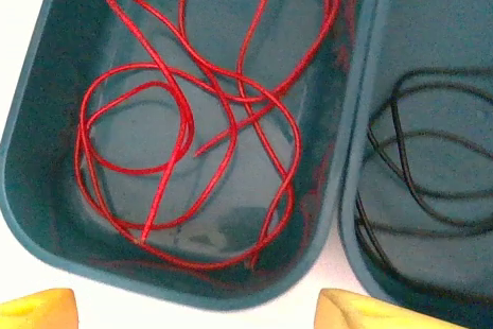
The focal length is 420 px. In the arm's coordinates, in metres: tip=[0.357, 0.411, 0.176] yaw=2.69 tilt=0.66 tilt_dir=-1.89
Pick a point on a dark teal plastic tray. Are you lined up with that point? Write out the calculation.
Dark teal plastic tray: at (78, 41)
Spot straight below the gripper: (220, 267)
Offset right in the picture ~ -0.083 m
Offset up in the picture ~ 0.131 m
Picture right, in the arm's axes = (cos(yaw), sin(yaw)) = (cos(2.69), sin(2.69)) = (-0.900, 0.436)
Picture up, in the arm's axes = (-sin(yaw), cos(yaw)) = (-0.436, -0.900)
Move = offset right * picture right + offset up * picture up = -0.083 * (-0.900, 0.436) + 0.131 * (-0.436, -0.900) = (0.018, -0.154) m
New position = tip + move = (0.357, 0.411) + (0.018, -0.154) = (0.375, 0.257) m
Length of the move = sqrt(0.018**2 + (-0.154)**2) = 0.155 m
Lined up (within 0.02 m)? 0.155 >= 0.02, so no
